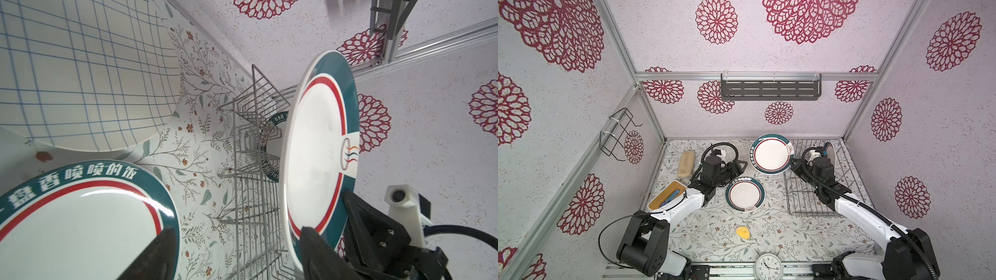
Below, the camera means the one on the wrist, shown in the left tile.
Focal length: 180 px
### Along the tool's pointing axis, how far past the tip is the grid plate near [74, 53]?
16.0 cm

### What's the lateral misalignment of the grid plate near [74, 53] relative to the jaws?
left 18.5 cm

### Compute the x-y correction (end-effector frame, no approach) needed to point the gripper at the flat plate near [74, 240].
left 16.2 cm, down 8.2 cm

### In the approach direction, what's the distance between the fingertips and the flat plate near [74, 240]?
5.4 cm

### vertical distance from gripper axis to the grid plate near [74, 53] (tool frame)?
up 6.8 cm

